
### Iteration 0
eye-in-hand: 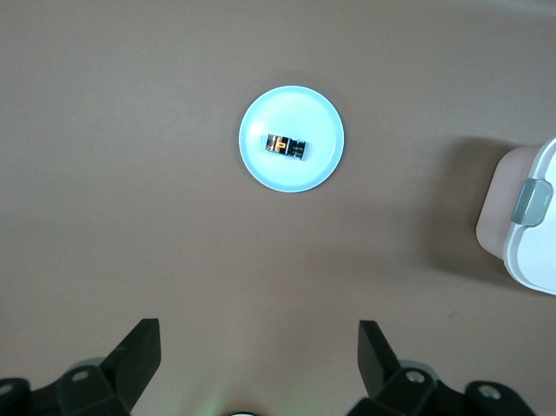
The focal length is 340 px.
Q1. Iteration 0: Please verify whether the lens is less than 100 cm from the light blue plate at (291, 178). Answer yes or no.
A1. Yes.

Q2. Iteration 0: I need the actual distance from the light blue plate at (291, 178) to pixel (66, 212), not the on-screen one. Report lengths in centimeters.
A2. About 44.1 cm.


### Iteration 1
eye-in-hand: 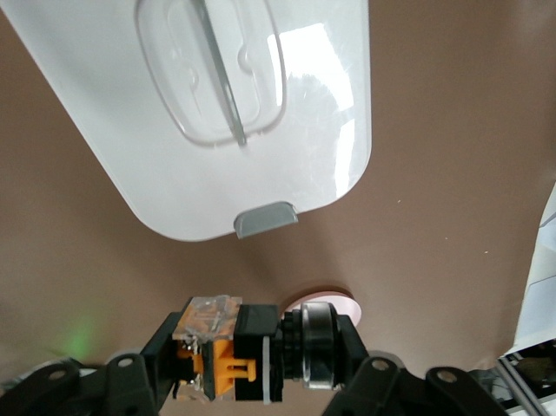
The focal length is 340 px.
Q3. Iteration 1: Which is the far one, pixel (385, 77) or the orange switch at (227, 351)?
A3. That's pixel (385, 77).

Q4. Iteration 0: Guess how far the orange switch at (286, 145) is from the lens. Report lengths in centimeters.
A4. Looks like 58.3 cm.

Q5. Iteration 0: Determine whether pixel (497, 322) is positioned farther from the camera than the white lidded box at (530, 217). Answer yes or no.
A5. Yes.

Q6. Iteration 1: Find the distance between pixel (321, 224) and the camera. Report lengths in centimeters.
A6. Estimated at 57.4 cm.

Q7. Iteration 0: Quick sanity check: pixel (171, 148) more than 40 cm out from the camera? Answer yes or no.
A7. Yes.

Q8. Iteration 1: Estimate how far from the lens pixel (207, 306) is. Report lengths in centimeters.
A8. Around 14.8 cm.

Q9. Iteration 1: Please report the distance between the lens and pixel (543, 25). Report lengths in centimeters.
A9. Maybe 43.7 cm.

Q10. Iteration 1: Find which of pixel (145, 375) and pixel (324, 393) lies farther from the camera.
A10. That's pixel (324, 393).

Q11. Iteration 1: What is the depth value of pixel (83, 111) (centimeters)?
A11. Depth: 25.0 cm.

